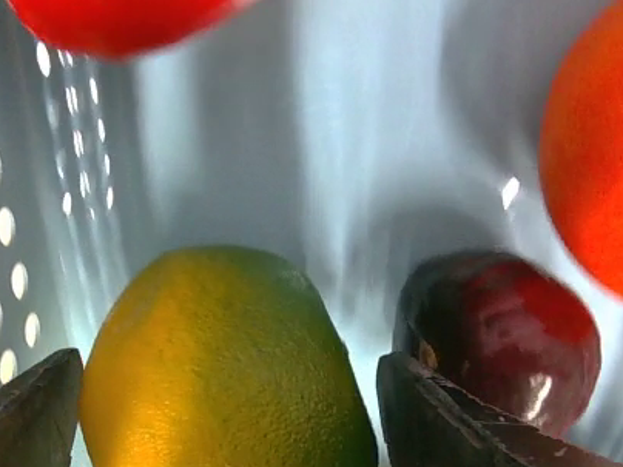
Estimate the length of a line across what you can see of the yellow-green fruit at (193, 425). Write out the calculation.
True size: about 6.0 cm
Opposite edges: (91, 459), (352, 374)
Size in the image = sqrt((352 - 91)^2 + (459 - 374)^2) = 274 px
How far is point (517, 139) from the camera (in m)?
0.145
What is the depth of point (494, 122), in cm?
14.3
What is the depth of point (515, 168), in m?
0.149
